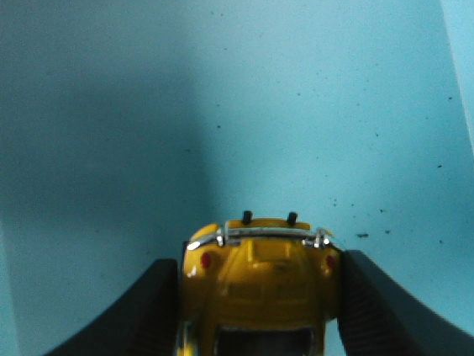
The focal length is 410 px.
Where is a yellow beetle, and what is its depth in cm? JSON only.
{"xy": [260, 278], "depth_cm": 9.6}
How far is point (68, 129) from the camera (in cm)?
19.5
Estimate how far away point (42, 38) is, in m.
0.198
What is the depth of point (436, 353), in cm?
6.8
